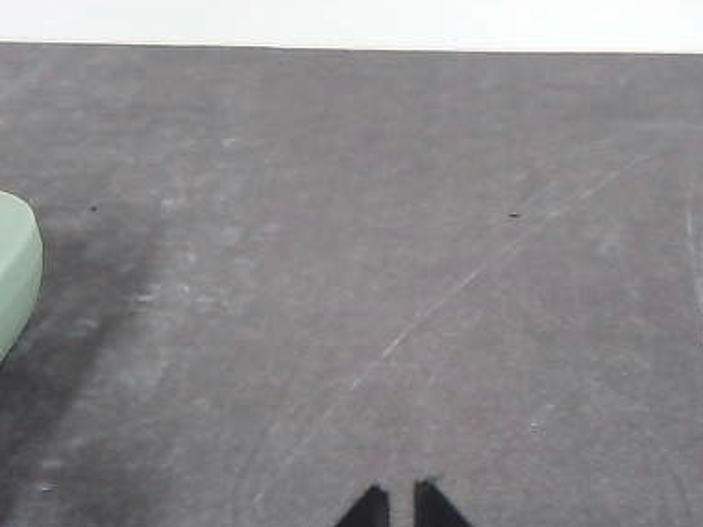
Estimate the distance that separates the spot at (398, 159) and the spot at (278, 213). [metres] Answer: 0.096 metres
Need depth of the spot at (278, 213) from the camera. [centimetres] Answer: 44.8 centimetres
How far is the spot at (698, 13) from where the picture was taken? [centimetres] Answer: 65.7 centimetres
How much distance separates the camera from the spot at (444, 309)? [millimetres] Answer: 368 millimetres
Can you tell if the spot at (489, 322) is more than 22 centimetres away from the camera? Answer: Yep
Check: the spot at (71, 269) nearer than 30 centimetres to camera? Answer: Nope
